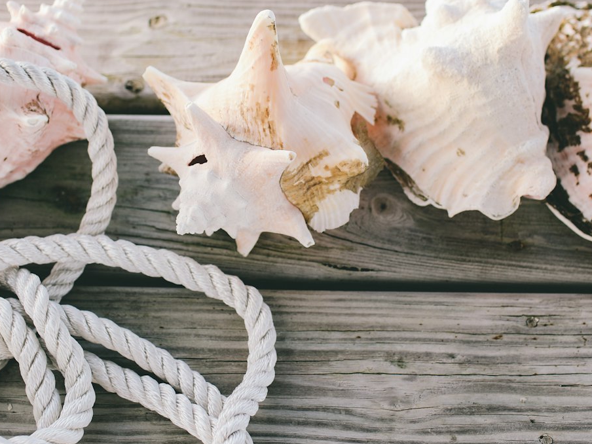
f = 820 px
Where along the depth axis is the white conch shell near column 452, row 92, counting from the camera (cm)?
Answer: 58.7 cm.
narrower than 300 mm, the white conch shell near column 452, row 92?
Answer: yes
